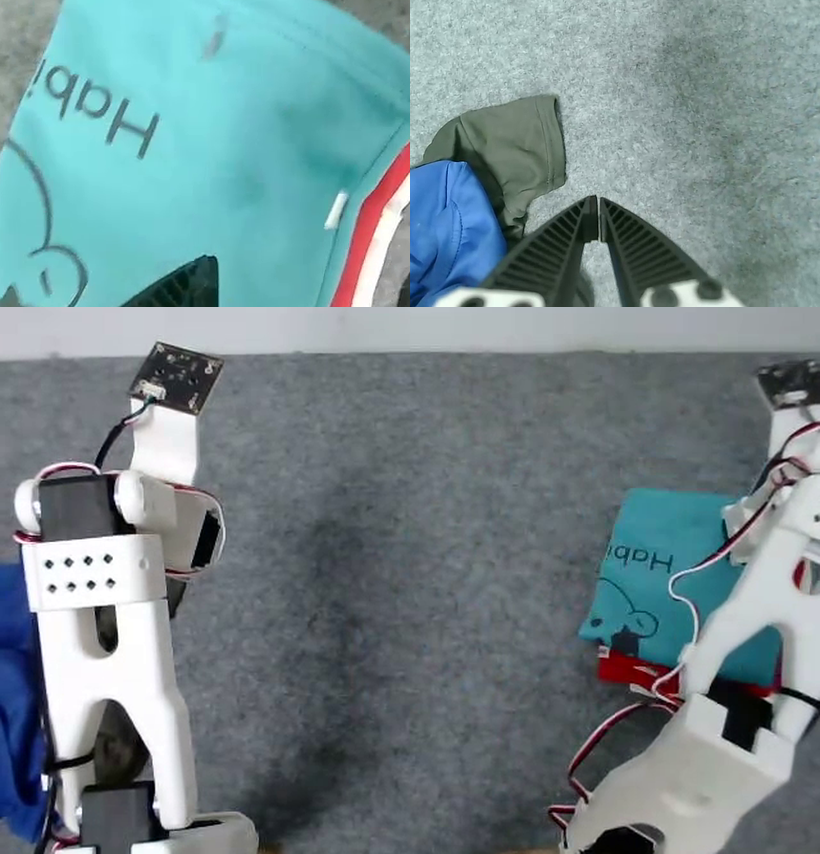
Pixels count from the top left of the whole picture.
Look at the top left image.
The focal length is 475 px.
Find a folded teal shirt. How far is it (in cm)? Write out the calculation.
Pixel: (201, 130)
Opposite edges: (20, 101), (381, 269)
Span in the image = √((381 - 20)² + (269 - 101)²) = 398 px
Real span ≈ 17.3 cm
Distance from the camera = focal length · real span / span in the image = 475 · 17.3 / 398 = 20.6 cm
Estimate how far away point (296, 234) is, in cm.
18.9
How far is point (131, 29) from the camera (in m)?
0.189
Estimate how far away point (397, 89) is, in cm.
18.6
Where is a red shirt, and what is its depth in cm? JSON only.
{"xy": [400, 179], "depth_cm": 19.8}
